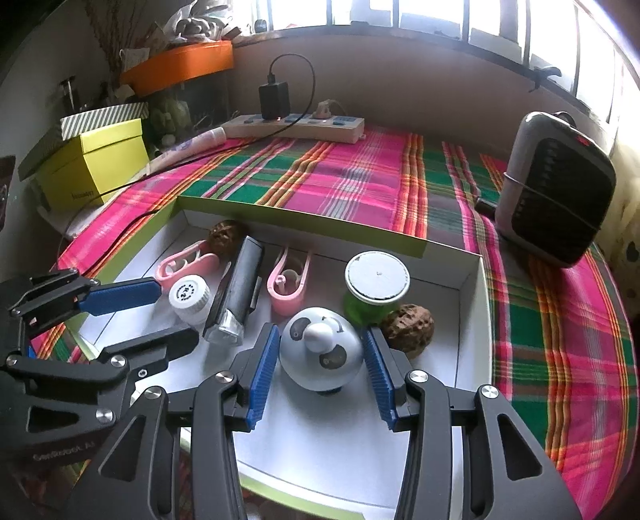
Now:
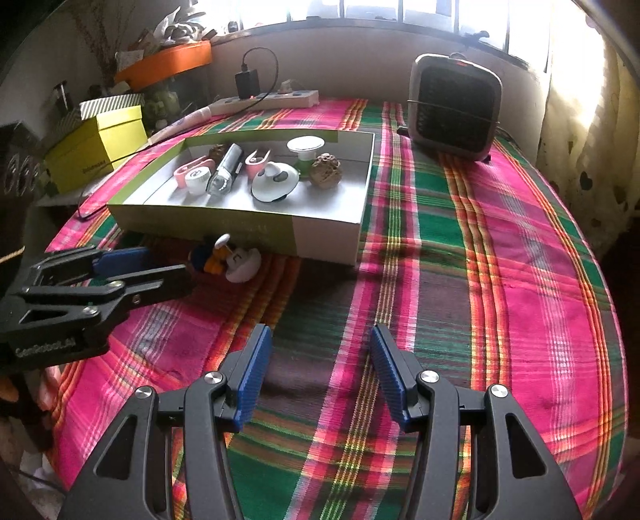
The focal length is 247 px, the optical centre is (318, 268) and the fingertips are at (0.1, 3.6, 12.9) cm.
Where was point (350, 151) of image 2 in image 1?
[436, 270]
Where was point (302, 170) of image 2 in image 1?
[366, 314]
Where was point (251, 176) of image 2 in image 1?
[277, 315]
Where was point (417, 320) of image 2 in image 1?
out of view
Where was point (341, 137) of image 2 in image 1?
[428, 252]
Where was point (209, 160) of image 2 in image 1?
[209, 255]
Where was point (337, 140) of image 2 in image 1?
[421, 255]
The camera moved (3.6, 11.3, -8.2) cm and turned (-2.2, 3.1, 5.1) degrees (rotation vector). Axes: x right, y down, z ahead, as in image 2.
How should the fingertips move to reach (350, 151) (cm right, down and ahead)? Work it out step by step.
Same point in image 1: (436, 270)
Lens distortion: too large to triangulate
Depth by eye ≈ 23.5 cm
Right of the camera ≈ 3.4 cm
Down from the camera ≈ -12.2 cm
From the fingertips = (right, down, depth) − fingertips = (3.4, -12.2, 23.5) − (0.1, 3.6, 12.9) = (3.3, -15.8, 10.6) cm
Would closing now pinch that exact spot? no
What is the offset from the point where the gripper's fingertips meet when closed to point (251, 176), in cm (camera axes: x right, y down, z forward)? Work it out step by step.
Same point in image 1: (277, 315)
Lens distortion: small
Without the rotation = (277, 315) rotated by (2.2, -3.1, -5.1) degrees = (267, 310)
Parallax in y = 310 − 176 = 134 px
Pixels from centre = 310 − 268 = 42 px
Depth = (focal length × move down − pixels from centre × move ahead) ÷ parallax = (247 × 11.3 − 42 × (-8.2)) ÷ 134 = (2791.1 − (-344.4)) ÷ 134 = 3135.5 ÷ 134 = 23.4 cm
Right of the camera ≈ -6.9 cm
Down from the camera ≈ -9.5 cm
From the fingertips = (right, down, depth) − fingertips = (-6.9, -9.5, 23.4) − (0.1, 3.6, 12.9) = (-7.0, -13.1, 10.5) cm
Would closing now pinch that exact spot? no
